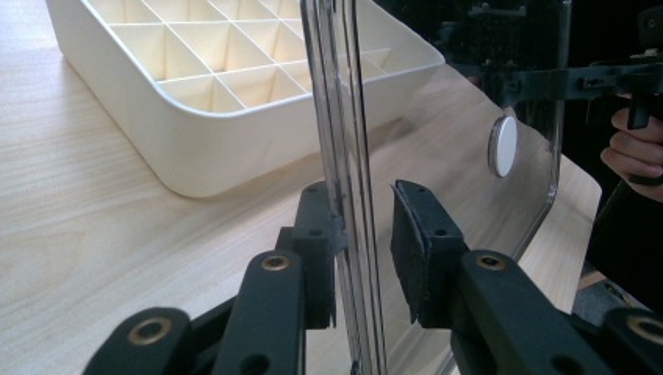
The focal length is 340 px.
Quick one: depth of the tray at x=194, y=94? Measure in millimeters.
about 227 mm

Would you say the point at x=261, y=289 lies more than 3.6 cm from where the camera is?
yep

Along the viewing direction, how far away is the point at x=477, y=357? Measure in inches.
about 2.6 in

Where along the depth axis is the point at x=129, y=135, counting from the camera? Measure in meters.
about 0.221 m

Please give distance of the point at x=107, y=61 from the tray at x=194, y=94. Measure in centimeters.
about 5.1 cm

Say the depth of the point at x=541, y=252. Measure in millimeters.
about 326 mm

